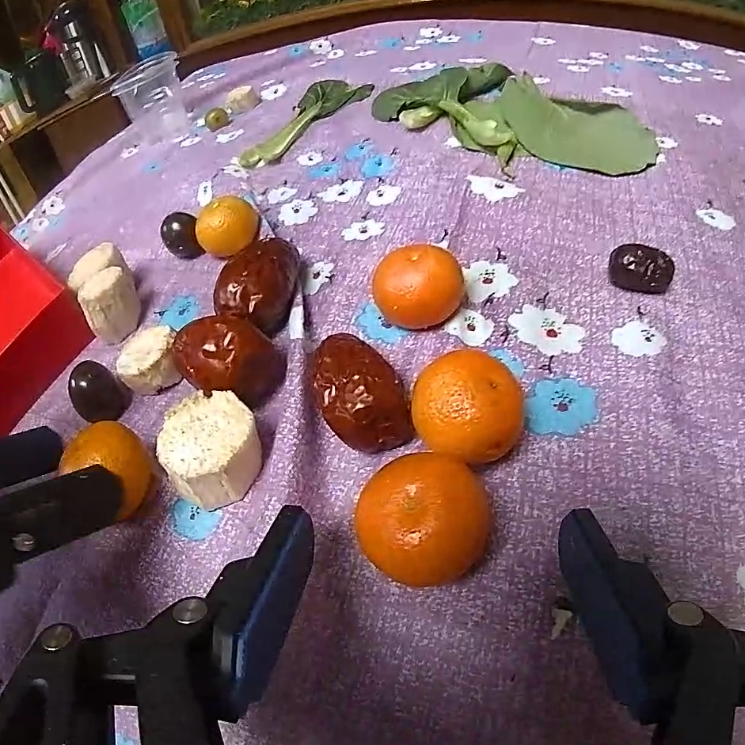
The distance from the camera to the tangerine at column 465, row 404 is 12.9 cm.
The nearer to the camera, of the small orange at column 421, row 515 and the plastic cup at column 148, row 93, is the small orange.
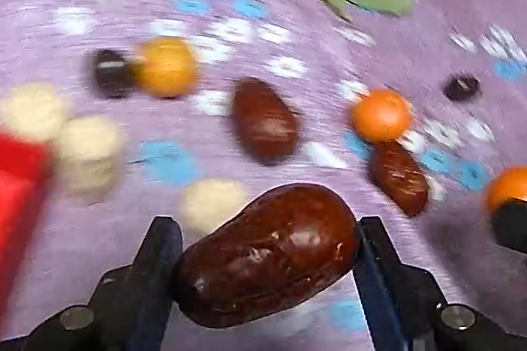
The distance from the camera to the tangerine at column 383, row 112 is 24.3 cm.
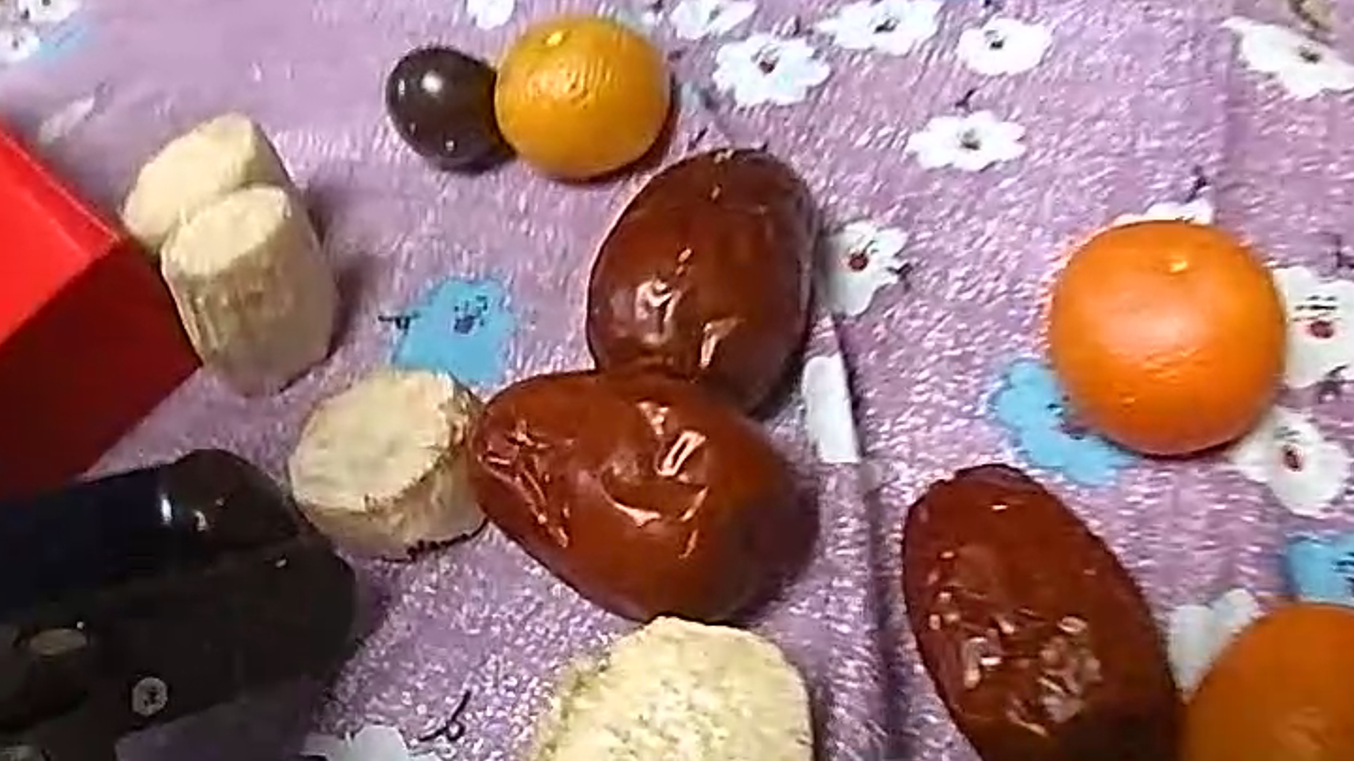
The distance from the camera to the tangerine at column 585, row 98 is 20.4 cm.
